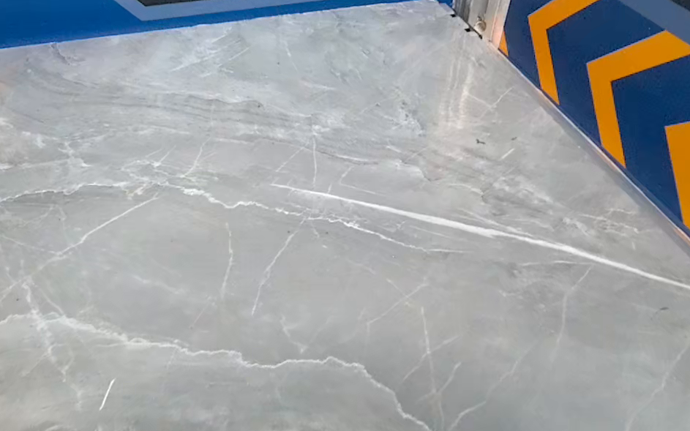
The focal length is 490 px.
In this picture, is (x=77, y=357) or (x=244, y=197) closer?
(x=77, y=357)

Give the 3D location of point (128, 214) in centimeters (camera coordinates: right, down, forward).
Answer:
(-11.4, -0.1, 25.8)

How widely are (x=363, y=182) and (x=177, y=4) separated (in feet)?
0.837

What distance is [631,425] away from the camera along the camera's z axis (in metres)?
0.190

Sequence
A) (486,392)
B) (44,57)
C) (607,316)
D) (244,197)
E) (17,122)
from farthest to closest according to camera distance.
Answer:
1. (44,57)
2. (17,122)
3. (244,197)
4. (607,316)
5. (486,392)

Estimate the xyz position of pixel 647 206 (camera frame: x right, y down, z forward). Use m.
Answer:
(0.167, -0.005, 0.275)

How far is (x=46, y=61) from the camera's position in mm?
359

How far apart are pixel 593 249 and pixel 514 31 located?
0.280 m

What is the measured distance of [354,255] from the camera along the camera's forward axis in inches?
9.61

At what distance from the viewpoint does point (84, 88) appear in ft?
1.105

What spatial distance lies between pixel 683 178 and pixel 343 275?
9.64 inches

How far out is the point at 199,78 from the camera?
0.349m

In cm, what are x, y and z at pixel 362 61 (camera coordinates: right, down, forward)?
(1.3, -10.9, 37.2)

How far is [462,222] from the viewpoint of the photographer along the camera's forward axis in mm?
261

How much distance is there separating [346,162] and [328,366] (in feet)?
0.409

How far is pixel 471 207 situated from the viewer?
26.9 centimetres

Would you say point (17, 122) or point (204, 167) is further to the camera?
point (17, 122)

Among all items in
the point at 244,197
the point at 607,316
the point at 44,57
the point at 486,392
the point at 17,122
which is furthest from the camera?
the point at 44,57

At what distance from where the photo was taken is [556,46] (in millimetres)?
415

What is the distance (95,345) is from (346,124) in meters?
0.186

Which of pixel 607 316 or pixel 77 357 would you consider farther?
pixel 607 316

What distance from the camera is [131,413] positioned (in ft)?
0.616

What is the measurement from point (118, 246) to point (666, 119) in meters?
0.344
